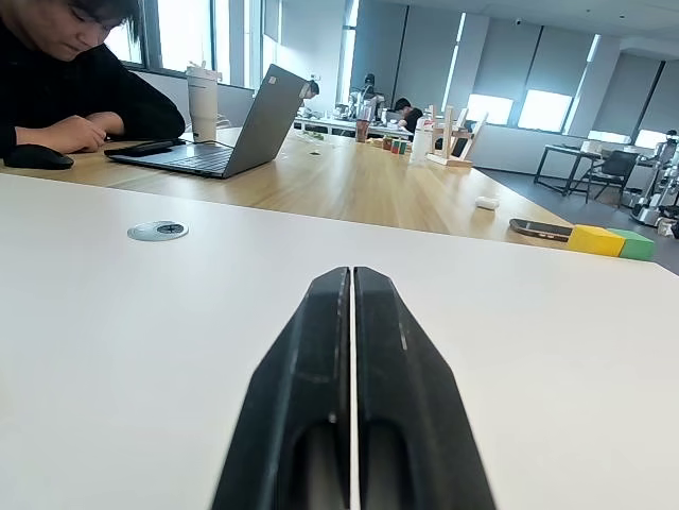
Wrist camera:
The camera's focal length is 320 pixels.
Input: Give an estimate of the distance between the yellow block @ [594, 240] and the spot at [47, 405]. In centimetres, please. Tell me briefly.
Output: 65.9 centimetres
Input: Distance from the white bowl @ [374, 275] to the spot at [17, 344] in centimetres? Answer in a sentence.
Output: I can't tell, because I don't see any white bowl.
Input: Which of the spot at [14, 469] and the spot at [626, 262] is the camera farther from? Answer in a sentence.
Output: That's the spot at [626, 262].
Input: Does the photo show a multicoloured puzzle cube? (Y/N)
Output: N
